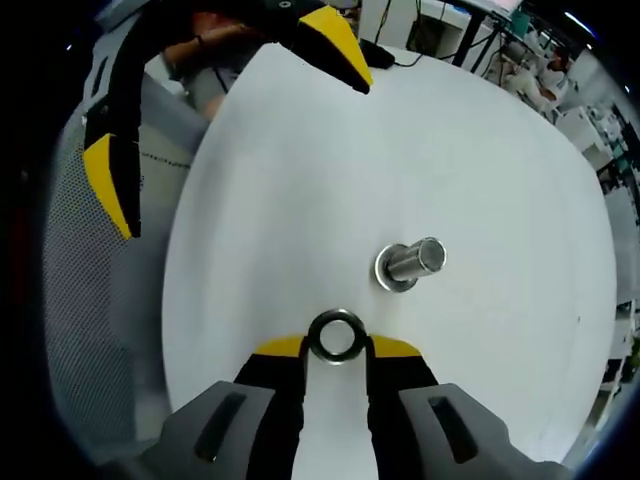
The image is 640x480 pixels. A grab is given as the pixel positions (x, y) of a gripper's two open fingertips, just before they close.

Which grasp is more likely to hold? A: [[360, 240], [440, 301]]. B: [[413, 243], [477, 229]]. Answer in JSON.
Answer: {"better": "A", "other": "finger_hits_object"}

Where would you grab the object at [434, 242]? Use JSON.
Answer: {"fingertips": [[394, 233], [417, 296]]}

